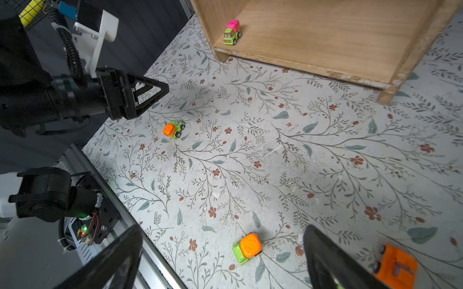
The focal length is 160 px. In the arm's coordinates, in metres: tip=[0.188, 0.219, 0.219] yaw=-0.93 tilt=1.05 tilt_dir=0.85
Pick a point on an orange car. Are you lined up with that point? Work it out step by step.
Orange car: pixel (394, 265)
Spot straight below the gripper: (265, 239)
Error right in the image ≈ 0.148 m
Error up in the image ≈ -0.027 m
Image right, in the arm's axes = (cos(yaw), sin(yaw)) = (cos(-0.93), sin(-0.93)) = (0.598, -0.802)
Image up, in the arm's axes = (-sin(yaw), cos(yaw)) = (0.802, 0.598)
Move = error right × image right + error up × image up = 0.148 × (0.598, -0.802) + (-0.027) × (0.802, 0.598) = (0.067, -0.135) m
New position = tip + move = (0.188, 0.219) + (0.067, -0.135) = (0.255, 0.084) m
Distance to move = √(0.067² + (-0.135)²) = 0.151 m
Lined up (within 0.02 m)? 0.151 ≥ 0.02, so no
